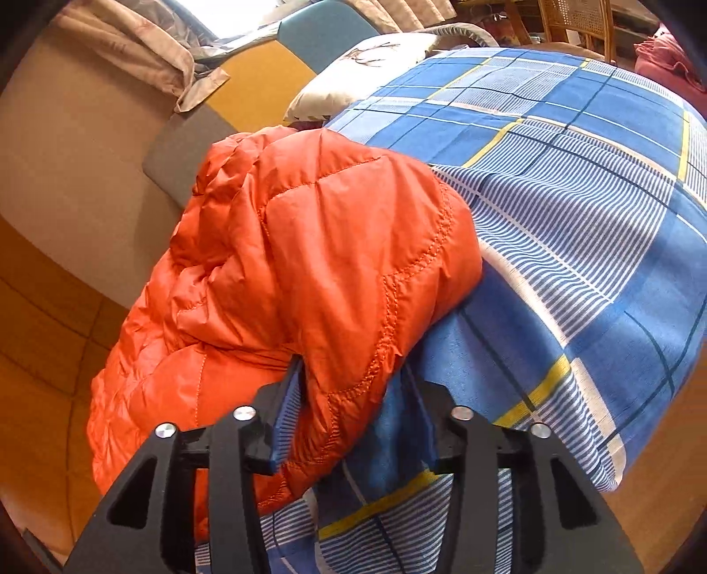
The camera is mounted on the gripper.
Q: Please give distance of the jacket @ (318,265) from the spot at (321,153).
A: 5.6 cm.
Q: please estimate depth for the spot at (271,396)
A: 8.6 cm.
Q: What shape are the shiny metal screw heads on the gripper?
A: Small and round
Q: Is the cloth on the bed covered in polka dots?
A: No, the cloth has a plaid pattern of checks and stripes.
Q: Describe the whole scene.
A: A black two-fingered gripper is positioned over a puffy orange-red item lying on a bed with blue plaid fabric. Behind it are a pale pillow, a padded panel in several colours and some bunched-up curtain fabric. A wooden chair stands in the background.
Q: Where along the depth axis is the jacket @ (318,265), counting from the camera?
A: 9.8 cm.
